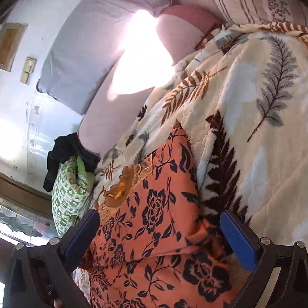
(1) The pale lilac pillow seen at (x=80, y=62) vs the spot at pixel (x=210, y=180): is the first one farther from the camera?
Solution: yep
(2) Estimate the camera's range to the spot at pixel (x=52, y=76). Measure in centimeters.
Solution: Its depth is about 49.6 cm.
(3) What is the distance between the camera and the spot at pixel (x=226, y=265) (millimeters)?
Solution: Close to 106 mm.
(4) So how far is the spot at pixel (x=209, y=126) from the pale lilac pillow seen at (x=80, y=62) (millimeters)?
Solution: About 581 mm, straight-line.
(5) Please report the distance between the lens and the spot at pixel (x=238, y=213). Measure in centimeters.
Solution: Roughly 13.0 cm.
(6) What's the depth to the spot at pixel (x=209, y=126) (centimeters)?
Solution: Looks like 22.0 cm.
